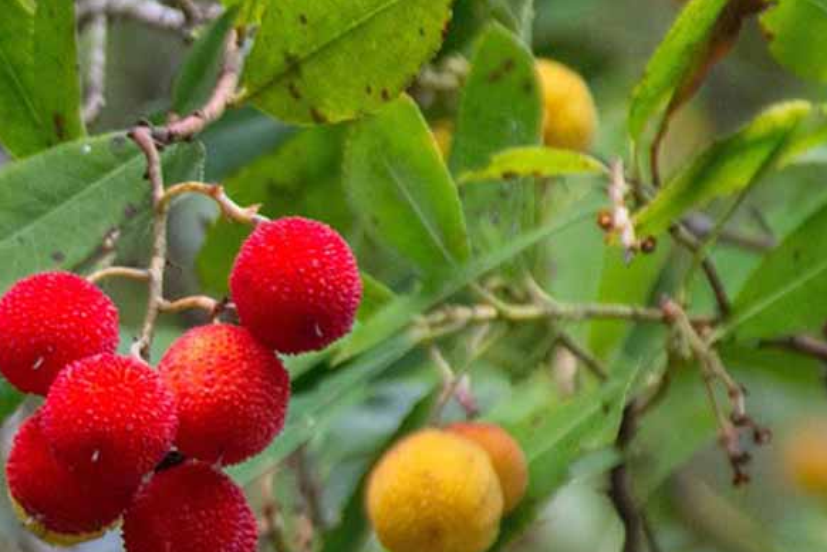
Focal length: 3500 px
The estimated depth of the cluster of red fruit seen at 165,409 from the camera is 45 cm.
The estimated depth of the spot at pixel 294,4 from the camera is 48 cm.
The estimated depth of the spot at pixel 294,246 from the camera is 46 cm.
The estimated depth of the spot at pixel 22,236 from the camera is 48 cm.
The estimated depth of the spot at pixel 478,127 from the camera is 56 cm.
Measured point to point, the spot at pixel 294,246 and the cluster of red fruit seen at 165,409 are 3 cm apart.
